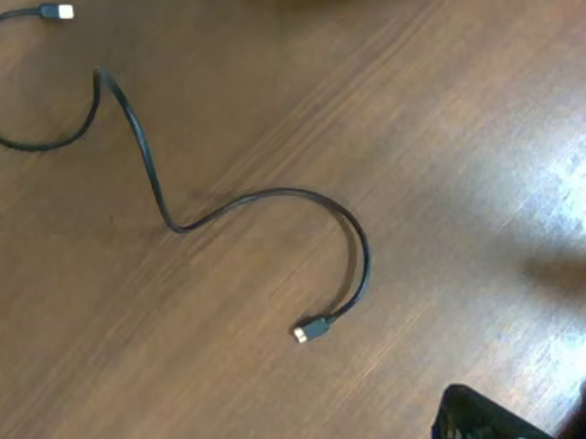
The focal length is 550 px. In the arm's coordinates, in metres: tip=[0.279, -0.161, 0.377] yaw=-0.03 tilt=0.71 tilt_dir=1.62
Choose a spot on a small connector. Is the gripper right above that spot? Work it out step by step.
Small connector: at (313, 326)
Spot straight below the gripper: (242, 369)
Offset right in the image ≈ 0.061 m
Offset up in the image ≈ 0.037 m
Image right, in the arm's axes = (cos(yaw), sin(yaw)) = (cos(-0.03), sin(-0.03)) = (1.000, -0.030)
Image up, in the arm's axes = (-sin(yaw), cos(yaw)) = (0.030, 1.000)
Move = offset right · image right + offset up · image up = 0.061 · (1.000, -0.030) + 0.037 · (0.030, 1.000) = (0.062, 0.035) m
Goal = tip + move = (0.279, -0.161) + (0.062, 0.035) = (0.341, -0.126) m
Distance to move = √(0.062² + 0.035²) = 0.071 m
Lined up (within 0.02 m)? 0.071 ≥ 0.02, so no
